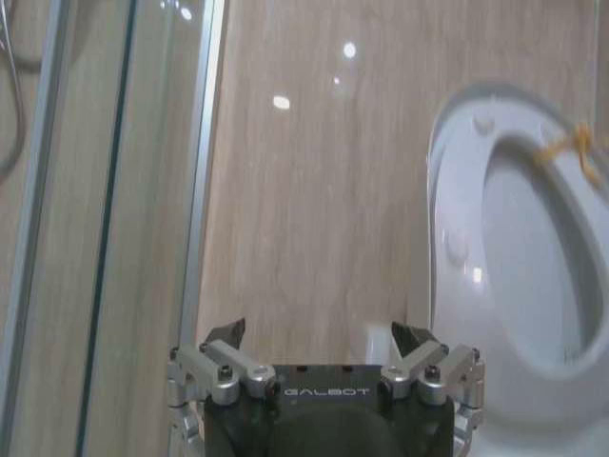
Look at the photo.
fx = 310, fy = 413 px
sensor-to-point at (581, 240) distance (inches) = 20.2
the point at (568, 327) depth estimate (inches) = 20.3
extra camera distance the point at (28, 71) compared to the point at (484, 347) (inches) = 11.6
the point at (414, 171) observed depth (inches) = 32.7
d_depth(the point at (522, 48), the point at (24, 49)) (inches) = 6.0
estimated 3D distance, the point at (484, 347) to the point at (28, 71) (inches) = 41.5
